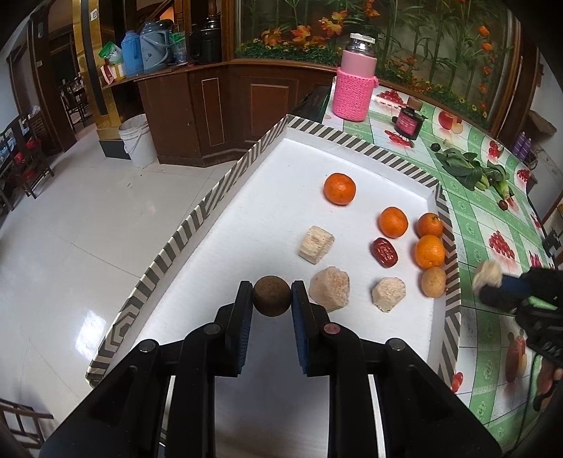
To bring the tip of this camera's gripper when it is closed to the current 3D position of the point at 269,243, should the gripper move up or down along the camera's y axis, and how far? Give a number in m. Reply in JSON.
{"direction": "up", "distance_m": 0.025}

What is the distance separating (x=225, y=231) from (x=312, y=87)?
118.2cm

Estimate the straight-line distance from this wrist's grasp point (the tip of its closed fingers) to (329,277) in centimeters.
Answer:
4.3

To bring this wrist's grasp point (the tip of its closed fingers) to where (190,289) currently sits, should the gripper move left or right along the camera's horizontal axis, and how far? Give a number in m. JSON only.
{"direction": "left", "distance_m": 0.058}

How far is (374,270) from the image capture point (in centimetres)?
17.2

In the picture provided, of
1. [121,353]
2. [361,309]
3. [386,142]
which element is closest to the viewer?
[121,353]

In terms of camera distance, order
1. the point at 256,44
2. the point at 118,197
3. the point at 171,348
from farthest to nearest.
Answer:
the point at 118,197
the point at 256,44
the point at 171,348

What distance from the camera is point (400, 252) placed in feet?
0.607

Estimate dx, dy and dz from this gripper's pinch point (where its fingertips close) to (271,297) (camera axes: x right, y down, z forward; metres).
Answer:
(0.000, -0.001, -0.021)

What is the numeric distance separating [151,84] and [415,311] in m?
1.536

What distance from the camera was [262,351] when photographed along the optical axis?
5.08 inches

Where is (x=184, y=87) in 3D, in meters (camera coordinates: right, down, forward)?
(-0.501, -0.831, 0.986)

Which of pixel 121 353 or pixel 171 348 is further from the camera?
pixel 121 353

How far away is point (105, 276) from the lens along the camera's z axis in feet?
3.020

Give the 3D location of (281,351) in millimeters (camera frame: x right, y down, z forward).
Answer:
(7, 81, 130)

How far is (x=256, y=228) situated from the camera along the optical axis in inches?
7.29

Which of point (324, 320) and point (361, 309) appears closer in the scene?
point (324, 320)

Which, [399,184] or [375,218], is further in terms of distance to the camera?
[399,184]

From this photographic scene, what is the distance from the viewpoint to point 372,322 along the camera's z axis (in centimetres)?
14.5

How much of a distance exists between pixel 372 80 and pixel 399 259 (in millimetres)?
339

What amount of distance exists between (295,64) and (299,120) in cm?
99.9

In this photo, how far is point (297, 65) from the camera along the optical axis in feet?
2.959

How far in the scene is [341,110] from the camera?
1.209ft

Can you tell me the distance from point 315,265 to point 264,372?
0.301ft

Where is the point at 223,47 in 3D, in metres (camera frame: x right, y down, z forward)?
(-0.271, -1.049, 0.886)

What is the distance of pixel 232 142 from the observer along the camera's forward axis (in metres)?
1.441

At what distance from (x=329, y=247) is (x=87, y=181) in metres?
2.165
